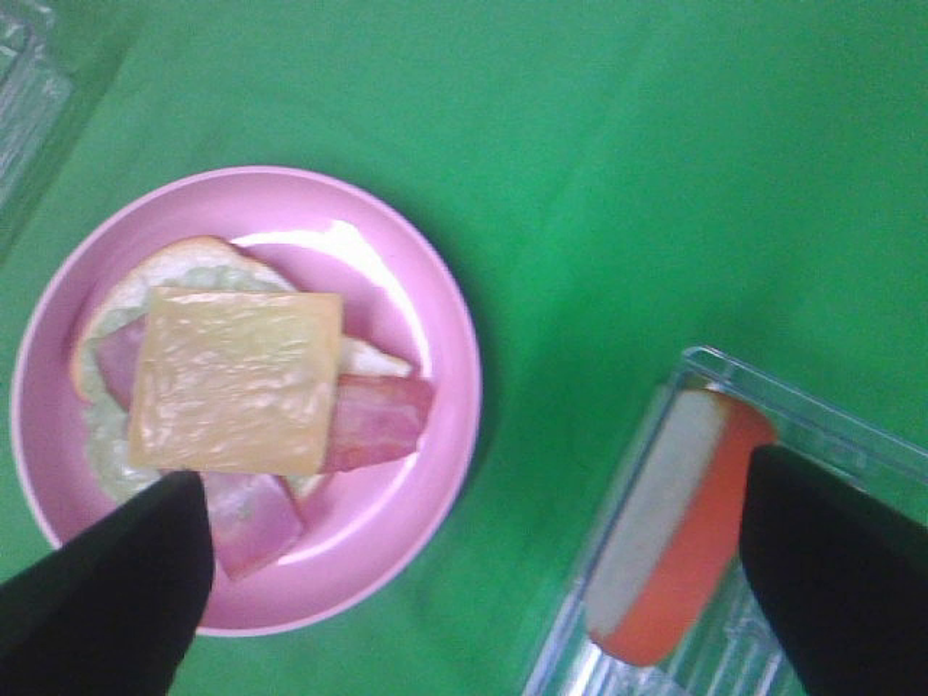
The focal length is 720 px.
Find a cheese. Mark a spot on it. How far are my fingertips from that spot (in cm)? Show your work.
Where the fingertips would meet: at (465, 510), depth ≈ 12.0 cm
Cheese: at (237, 376), depth ≈ 33.1 cm
Ahead = object depth - fingertip depth = 33.1 - 12.0 = 21.1 cm
Right of the fingertips ≈ -10.3 cm
Down from the fingertips ≈ -0.7 cm
Straight-line distance = √(ahead² + right² + down²) = √(21.1² + (-10.3)² + (-0.7)²) = 23.5 cm
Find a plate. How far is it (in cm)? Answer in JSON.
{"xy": [337, 239], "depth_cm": 35.6}
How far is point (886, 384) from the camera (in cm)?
37.1
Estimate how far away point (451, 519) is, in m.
0.357
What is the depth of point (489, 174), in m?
0.371
